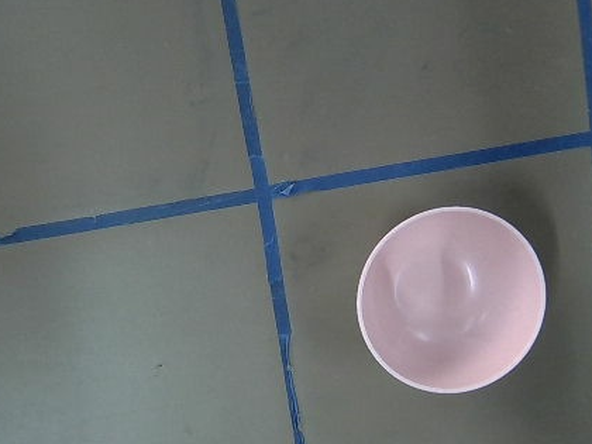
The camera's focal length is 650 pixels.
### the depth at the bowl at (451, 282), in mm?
461 millimeters

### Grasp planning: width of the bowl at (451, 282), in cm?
11.8 centimeters

